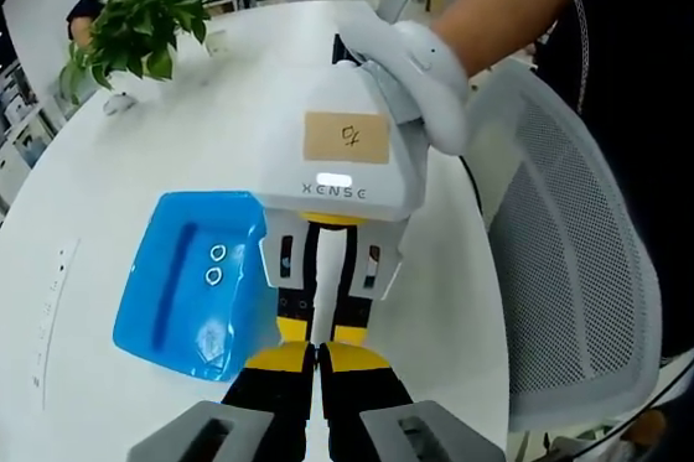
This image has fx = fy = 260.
**Question:** If the photo were mistakenly rotated 180 degrees and then flipped top-to-bottom, which side of centre would the blue container at pixel (195,327) be on, right or left?
**Answer:** Right

**Question:** If you ran np.flipud on the photo, which side would the blue container at pixel (195,327) appear on, right or left?
**Answer:** Left

